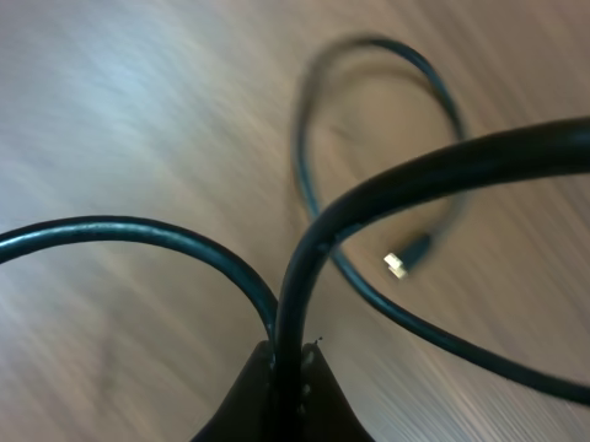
> What is the range offset of the spot at pixel (x=427, y=372) behind the spot at pixel (x=258, y=394)?
Roughly 156 mm
> Determine whether the spot at pixel (x=459, y=402) or the spot at pixel (x=164, y=334) is closer to the camera.
The spot at pixel (x=164, y=334)
> For this image, determine the depth of the spot at pixel (x=332, y=53).
Roughly 206 mm
> Length of the straight line joining the spot at pixel (x=164, y=334) and the spot at pixel (x=332, y=53)?
Roughly 164 mm
> How far is it from the spot at pixel (x=258, y=394) over to the spot at pixel (x=459, y=402)?
Roughly 204 mm
> How far does the spot at pixel (x=412, y=425) lie from the point of view of this shot?
Roughly 222 mm
> Let me check the distance from the spot at pixel (x=167, y=289) to the spot at pixel (x=412, y=425).
Roughly 154 mm
